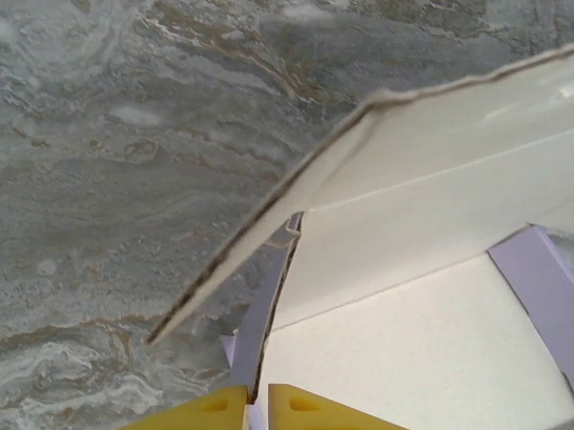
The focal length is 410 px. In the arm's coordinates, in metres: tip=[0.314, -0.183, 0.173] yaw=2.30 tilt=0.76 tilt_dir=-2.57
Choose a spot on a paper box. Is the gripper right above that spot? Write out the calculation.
Paper box: pixel (392, 318)
Spot straight below the gripper: (220, 391)
Gap right in the image ≈ 0.109 m
Gap up in the image ≈ 0.044 m
Image right, in the arm's axes = (cos(yaw), sin(yaw)) = (cos(2.30), sin(2.30)) = (-0.666, 0.746)
Image up, in the arm's axes = (-sin(yaw), cos(yaw)) = (-0.746, -0.666)
Move = gap right · image right + gap up · image up = 0.109 · (-0.666, 0.746) + 0.044 · (-0.746, -0.666) = (-0.105, 0.052) m
New position = tip + move = (0.314, -0.183) + (-0.105, 0.052) = (0.209, -0.131) m
Distance to move = √((-0.105)² + 0.052²) = 0.117 m
Lined up (within 0.02 m)? 0.117 ≥ 0.02, so no
